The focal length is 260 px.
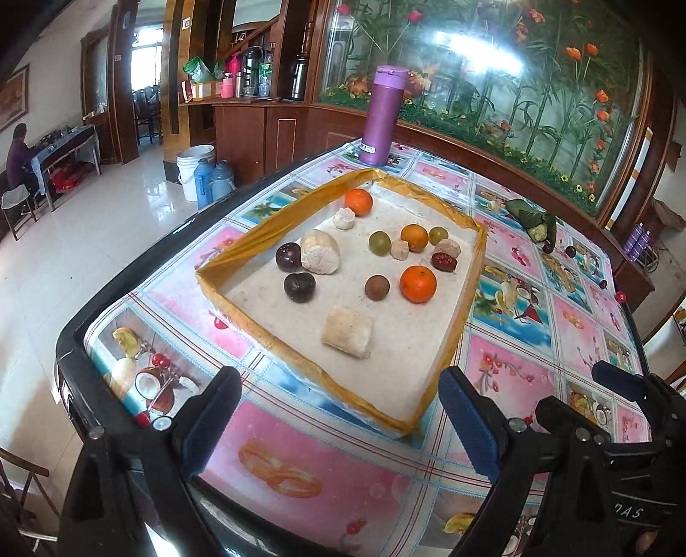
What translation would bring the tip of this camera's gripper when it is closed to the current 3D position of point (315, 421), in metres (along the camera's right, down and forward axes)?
(-0.015, 0.048, 0.028)

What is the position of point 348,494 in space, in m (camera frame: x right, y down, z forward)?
(0.006, 0.121, 0.127)

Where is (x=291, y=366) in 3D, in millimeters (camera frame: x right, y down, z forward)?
(-29, 44, 156)

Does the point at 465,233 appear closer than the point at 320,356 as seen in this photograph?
No

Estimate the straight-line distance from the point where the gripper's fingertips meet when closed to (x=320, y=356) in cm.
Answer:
6.6

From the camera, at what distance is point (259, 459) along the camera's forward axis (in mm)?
133

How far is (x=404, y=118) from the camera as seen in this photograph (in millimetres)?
1108

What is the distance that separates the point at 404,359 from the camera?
0.203 meters

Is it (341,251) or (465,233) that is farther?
(465,233)

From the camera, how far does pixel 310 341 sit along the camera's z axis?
0.201 metres

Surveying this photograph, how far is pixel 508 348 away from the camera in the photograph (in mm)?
227

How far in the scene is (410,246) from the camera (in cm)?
29.0

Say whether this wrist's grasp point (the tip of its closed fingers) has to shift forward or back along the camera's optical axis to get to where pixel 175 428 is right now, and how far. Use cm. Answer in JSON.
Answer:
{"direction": "back", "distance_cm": 6.9}

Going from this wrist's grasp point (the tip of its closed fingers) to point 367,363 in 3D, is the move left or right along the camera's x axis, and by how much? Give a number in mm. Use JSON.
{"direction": "right", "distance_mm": 22}

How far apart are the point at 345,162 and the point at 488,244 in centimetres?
31.1

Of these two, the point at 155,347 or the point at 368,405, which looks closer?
the point at 368,405

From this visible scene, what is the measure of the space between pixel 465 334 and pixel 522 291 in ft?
0.471

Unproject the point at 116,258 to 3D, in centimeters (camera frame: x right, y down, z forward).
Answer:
(-141.4, -23.6, 122.4)

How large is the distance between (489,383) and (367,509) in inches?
5.85

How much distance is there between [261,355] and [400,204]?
287 mm

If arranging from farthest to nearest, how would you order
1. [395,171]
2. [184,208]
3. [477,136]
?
[184,208]
[477,136]
[395,171]

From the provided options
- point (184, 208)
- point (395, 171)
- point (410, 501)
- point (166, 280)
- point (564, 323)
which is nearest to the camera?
point (410, 501)

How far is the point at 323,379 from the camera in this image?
0.476ft

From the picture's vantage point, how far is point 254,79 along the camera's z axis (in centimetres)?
121.6

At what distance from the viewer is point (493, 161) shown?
1.007 metres

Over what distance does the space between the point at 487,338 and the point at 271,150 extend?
1.534 metres

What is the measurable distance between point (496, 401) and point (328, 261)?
0.655 feet
